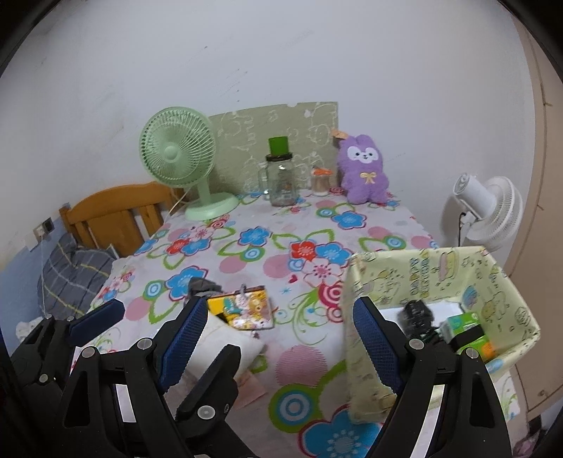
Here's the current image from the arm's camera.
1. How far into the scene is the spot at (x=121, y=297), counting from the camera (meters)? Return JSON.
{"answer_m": 0.334}
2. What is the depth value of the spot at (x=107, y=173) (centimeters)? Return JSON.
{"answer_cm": 69.8}
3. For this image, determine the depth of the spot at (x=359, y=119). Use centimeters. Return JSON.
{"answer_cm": 56.0}
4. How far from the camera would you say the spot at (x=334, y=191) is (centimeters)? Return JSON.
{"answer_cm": 65.2}
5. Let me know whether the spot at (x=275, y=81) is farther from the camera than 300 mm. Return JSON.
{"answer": true}
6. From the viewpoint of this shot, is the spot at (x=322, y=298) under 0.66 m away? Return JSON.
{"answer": true}
